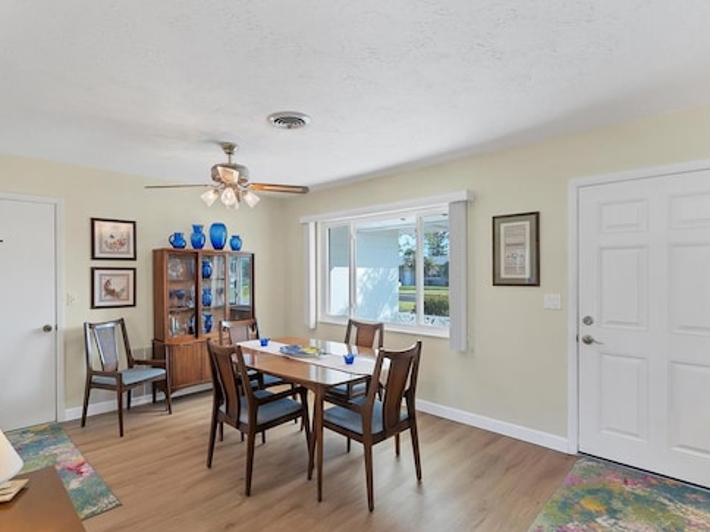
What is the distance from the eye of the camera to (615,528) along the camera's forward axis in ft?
7.81

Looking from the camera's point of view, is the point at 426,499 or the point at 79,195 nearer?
the point at 426,499

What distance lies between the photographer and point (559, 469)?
3038 millimetres

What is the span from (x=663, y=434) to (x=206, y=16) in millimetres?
3581

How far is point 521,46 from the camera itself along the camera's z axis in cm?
201

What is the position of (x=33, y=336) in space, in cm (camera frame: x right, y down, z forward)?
(-284, 62, 360)

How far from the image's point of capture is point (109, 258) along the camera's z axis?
4069 millimetres

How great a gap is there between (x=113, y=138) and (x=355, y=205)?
8.16 ft

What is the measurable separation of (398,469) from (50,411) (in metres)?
3.13

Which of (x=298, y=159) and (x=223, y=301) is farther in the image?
(x=223, y=301)

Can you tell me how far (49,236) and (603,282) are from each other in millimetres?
4562

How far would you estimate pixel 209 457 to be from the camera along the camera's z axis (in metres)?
2.96

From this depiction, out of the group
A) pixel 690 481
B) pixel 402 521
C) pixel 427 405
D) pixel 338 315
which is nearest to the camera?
pixel 402 521

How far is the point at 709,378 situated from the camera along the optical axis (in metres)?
2.78

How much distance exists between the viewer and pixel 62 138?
3102mm

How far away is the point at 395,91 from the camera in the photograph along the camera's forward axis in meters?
2.46

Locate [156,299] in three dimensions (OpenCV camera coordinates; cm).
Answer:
(-208, 35, 435)

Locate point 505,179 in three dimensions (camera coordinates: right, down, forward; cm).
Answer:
(124, -72, 365)

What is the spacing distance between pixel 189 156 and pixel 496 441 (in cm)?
349

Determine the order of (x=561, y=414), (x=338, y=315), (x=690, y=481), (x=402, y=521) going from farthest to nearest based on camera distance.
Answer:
(x=338, y=315), (x=561, y=414), (x=690, y=481), (x=402, y=521)

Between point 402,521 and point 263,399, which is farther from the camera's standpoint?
point 263,399

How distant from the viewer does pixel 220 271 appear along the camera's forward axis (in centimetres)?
483

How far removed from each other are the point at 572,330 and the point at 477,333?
2.52ft
